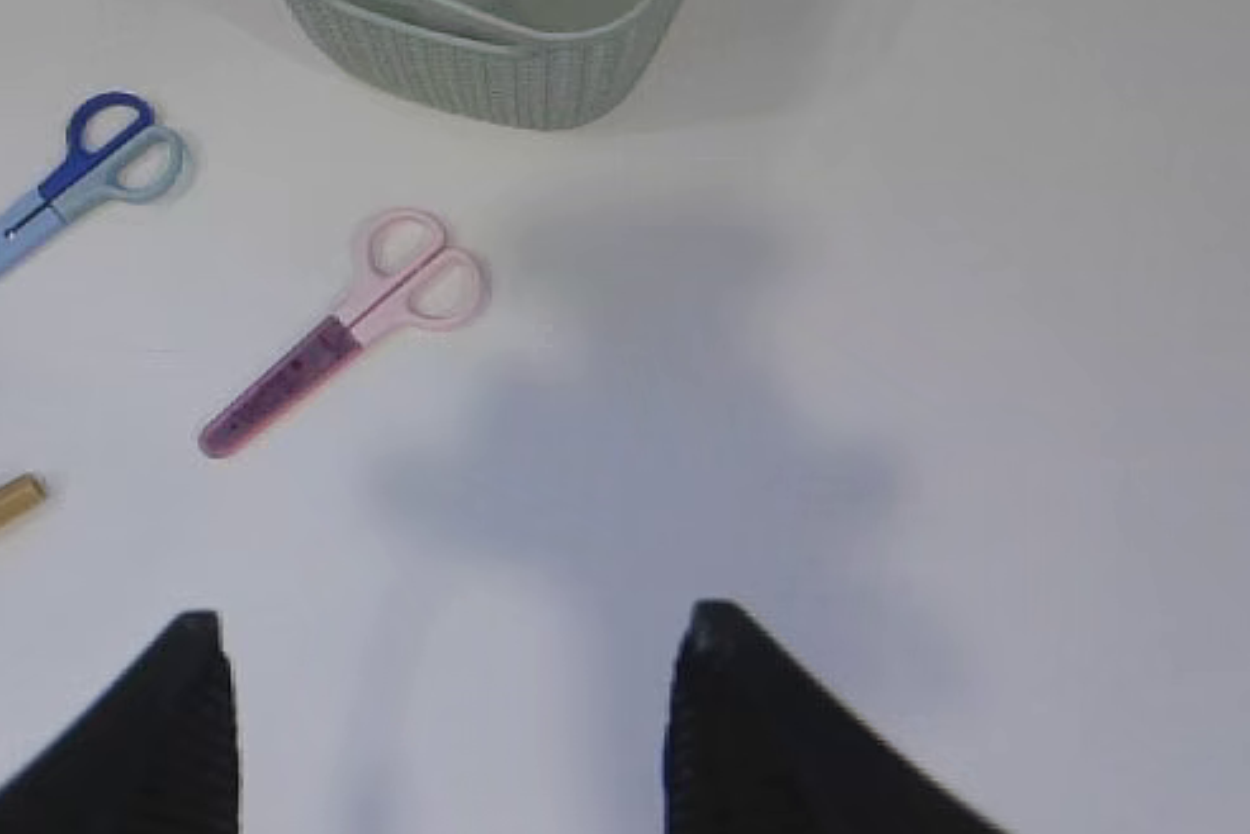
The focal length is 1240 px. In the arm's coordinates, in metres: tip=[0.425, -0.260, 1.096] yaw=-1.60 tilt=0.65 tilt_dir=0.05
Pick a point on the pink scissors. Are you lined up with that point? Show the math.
Pink scissors: at (353, 328)
Going straight down, the gripper lands at: (482, 657)
Gap right in the image ≈ -0.047 m
Gap up in the image ≈ 0.120 m
Image right, in the arm's axes = (cos(yaw), sin(yaw)) = (cos(-1.60), sin(-1.60)) = (-0.029, -1.000)
Image up, in the arm's axes = (-sin(yaw), cos(yaw)) = (1.000, -0.029)
Move = gap right × image right + gap up × image up = -0.047 × (-0.029, -1.000) + 0.120 × (1.000, -0.029) = (0.121, 0.044) m
Goal = tip + move = (0.425, -0.260) + (0.121, 0.044) = (0.546, -0.216) m
Length of the move = √(0.121² + 0.044²) = 0.129 m
Lined up (within 0.02 m)? 0.129 ≥ 0.02, so no
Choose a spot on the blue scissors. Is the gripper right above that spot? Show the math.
Blue scissors: at (44, 209)
Going straight down, the gripper lands at: (482, 657)
Gap right in the image ≈ -0.167 m
Gap up in the image ≈ 0.171 m
Image right, in the arm's axes = (cos(yaw), sin(yaw)) = (cos(-1.60), sin(-1.60)) = (-0.029, -1.000)
Image up, in the arm's axes = (-sin(yaw), cos(yaw)) = (1.000, -0.029)
Move = gap right × image right + gap up × image up = -0.167 × (-0.029, -1.000) + 0.171 × (1.000, -0.029) = (0.176, 0.162) m
Goal = tip + move = (0.425, -0.260) + (0.176, 0.162) = (0.601, -0.098) m
Length of the move = √(0.176² + 0.162²) = 0.239 m
Lined up (within 0.02 m)? 0.239 ≥ 0.02, so no
